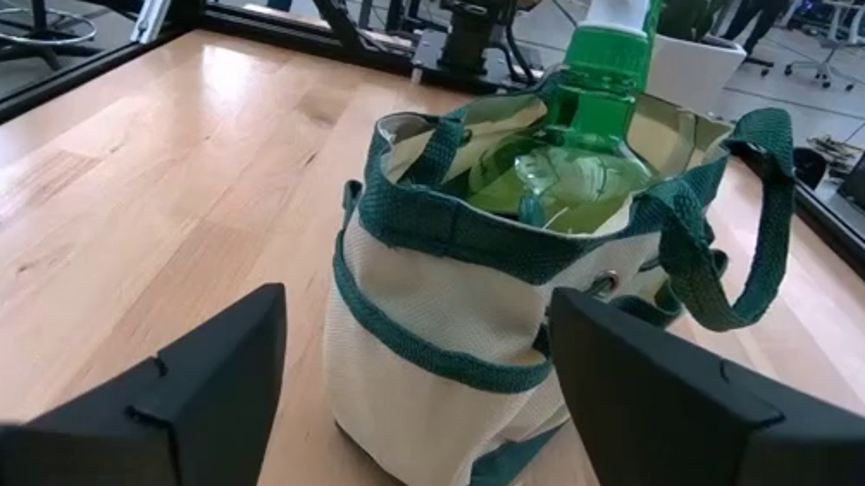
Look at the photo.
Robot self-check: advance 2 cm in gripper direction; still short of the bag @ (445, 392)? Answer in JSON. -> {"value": true}
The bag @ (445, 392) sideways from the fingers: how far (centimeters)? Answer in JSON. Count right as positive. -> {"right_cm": 1.3}
